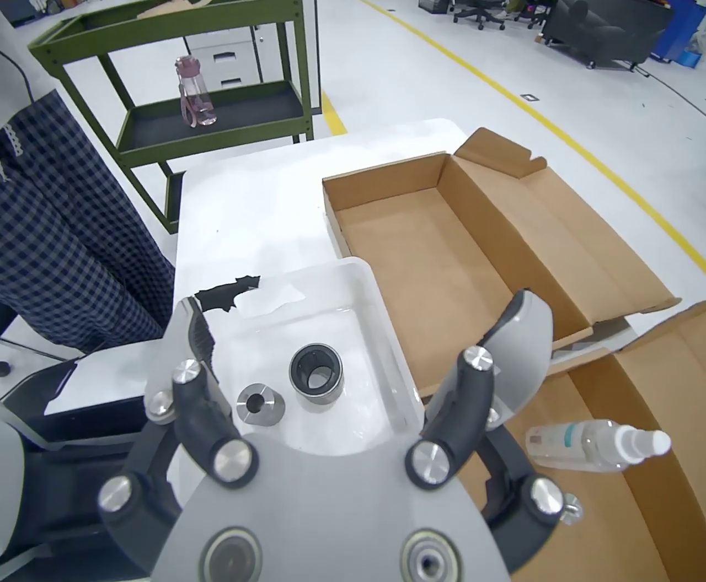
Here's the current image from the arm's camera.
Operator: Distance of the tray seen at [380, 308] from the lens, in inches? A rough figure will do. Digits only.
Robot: 10
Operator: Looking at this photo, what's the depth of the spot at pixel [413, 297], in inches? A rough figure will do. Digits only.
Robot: 14
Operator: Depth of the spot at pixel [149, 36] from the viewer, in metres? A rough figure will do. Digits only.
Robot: 0.62
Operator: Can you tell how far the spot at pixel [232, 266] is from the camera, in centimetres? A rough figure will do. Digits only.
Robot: 41
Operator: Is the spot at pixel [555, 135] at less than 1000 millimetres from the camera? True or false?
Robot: false
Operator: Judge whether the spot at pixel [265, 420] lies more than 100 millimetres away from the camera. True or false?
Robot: true
